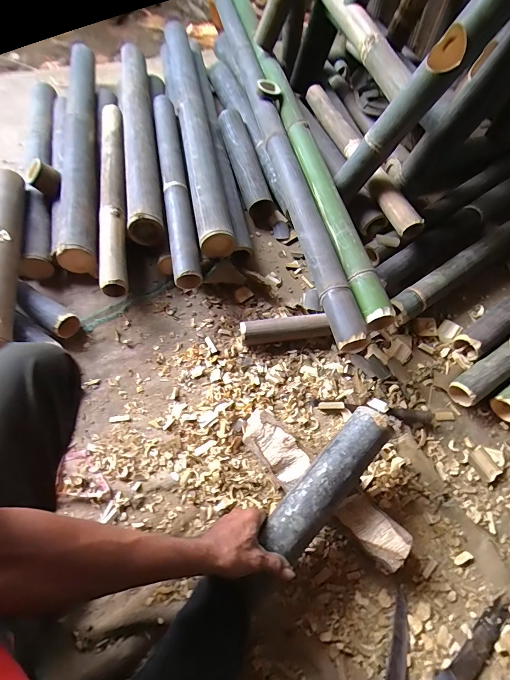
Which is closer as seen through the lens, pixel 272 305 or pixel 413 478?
pixel 413 478

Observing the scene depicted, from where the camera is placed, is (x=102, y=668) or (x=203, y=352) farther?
(x=203, y=352)

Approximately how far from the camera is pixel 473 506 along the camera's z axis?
0.600m

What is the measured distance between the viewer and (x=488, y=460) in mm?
628

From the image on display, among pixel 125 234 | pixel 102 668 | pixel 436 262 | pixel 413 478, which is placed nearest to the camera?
pixel 102 668

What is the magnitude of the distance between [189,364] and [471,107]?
0.788 metres

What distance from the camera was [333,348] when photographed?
2.346ft

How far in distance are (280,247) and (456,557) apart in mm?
744

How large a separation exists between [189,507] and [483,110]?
995mm

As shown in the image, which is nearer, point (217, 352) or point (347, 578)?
point (347, 578)

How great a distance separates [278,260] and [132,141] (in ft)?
1.490

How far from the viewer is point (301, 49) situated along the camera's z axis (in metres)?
1.002

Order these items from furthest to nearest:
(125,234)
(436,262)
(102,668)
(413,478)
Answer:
1. (436,262)
2. (125,234)
3. (413,478)
4. (102,668)

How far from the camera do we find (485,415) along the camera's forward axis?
0.671 meters

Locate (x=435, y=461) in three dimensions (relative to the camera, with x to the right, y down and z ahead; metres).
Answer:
(0.356, 0.239, 0.632)

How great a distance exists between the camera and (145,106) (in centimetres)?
91.7

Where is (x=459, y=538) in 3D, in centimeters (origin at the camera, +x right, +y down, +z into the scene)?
(36.5, 35.4, 57.2)

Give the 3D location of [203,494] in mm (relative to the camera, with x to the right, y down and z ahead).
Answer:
(-96, 285, 594)

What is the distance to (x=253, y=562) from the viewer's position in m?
0.432

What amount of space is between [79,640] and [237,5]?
5.845 feet

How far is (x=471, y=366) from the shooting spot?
0.699m

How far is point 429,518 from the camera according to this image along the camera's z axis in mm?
587

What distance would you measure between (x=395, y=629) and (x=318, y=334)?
0.526 meters
